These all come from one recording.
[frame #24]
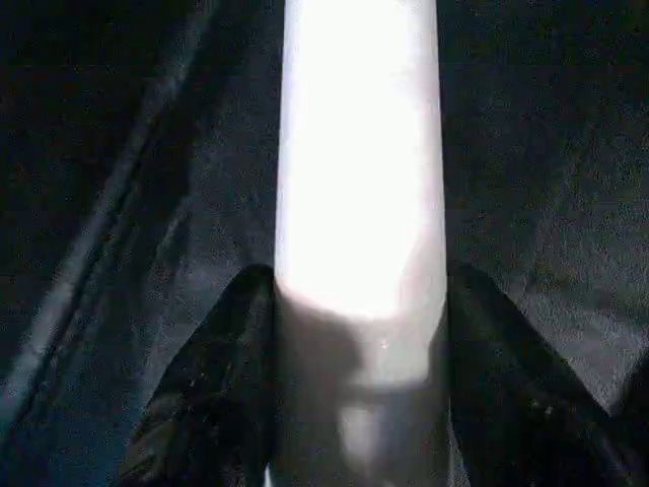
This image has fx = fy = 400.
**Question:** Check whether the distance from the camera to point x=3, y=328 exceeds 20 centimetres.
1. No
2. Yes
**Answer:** 1

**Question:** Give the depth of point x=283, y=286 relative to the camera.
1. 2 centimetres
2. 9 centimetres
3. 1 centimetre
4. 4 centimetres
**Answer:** 2

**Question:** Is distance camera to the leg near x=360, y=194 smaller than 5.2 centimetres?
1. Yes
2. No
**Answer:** 2

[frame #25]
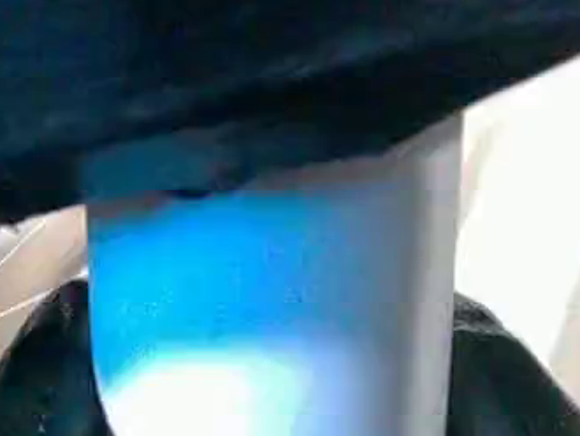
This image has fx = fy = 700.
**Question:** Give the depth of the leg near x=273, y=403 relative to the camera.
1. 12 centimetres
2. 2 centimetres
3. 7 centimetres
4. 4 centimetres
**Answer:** 3

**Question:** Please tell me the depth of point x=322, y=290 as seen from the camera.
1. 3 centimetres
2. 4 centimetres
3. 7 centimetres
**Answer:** 3

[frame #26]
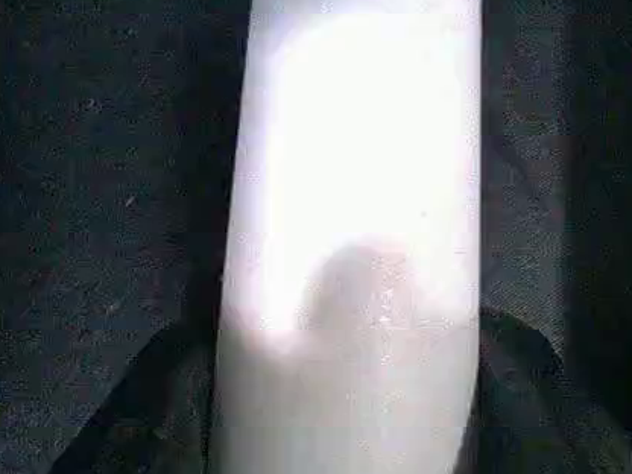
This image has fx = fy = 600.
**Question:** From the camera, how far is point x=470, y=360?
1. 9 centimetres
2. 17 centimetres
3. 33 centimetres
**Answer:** 1

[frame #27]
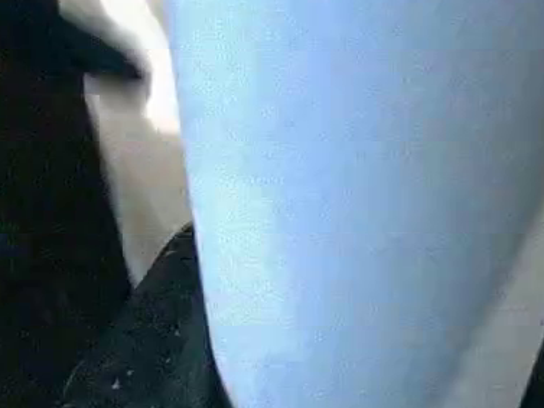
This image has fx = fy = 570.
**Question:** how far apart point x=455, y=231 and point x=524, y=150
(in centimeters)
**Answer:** 1 centimetre.

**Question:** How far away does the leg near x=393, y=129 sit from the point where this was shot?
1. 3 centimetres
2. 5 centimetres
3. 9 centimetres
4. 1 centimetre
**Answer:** 2

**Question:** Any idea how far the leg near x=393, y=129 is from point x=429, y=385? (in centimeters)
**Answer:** 3 centimetres.

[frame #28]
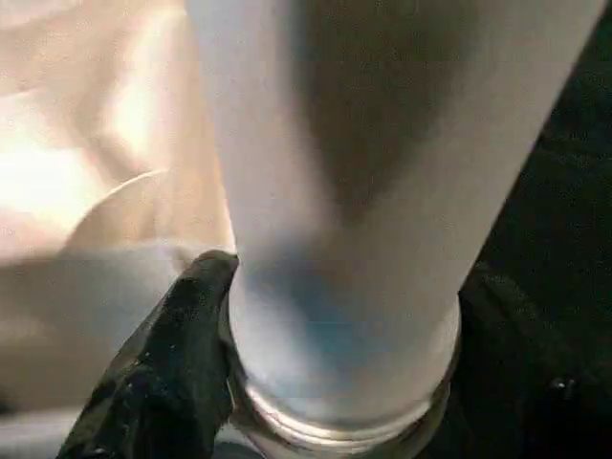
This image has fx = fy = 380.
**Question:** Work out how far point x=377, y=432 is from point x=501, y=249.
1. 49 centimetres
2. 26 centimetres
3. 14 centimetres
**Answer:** 3

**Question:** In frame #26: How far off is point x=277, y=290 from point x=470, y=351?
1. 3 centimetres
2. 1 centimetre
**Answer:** 1

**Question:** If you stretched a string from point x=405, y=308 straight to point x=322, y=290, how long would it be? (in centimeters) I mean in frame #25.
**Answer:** 1 centimetre.

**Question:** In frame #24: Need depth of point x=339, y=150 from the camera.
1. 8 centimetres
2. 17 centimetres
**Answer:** 1

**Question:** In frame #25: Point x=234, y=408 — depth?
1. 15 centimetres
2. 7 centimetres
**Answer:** 2

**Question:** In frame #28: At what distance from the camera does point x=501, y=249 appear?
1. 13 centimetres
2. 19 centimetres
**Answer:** 2

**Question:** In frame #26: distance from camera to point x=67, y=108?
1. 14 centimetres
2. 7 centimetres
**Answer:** 1

